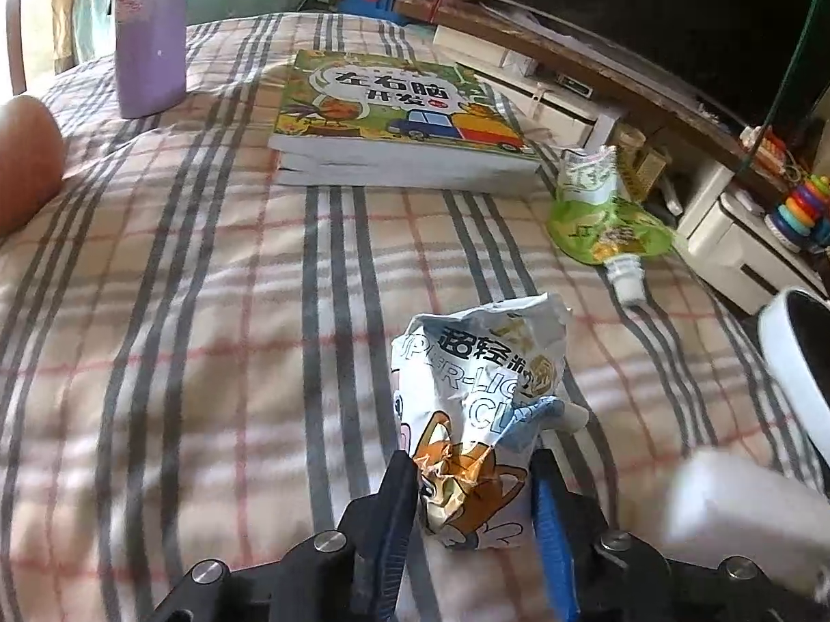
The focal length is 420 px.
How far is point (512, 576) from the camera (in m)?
0.119
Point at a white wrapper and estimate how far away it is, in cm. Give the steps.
Pixel: (475, 375)
Edge pixels: (472, 308), (513, 545)
Span in pixels = sqrt((513 - 472)^2 + (545 - 308)^2) = 241 px
Actual span ≈ 7.1 cm
Distance from the camera = focal length * actual span / span in pixels = 420 * 7.1 / 241 = 12.4 cm
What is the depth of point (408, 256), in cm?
19.1
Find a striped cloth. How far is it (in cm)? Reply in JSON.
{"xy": [157, 378], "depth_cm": 12.0}
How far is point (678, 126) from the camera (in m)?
0.880
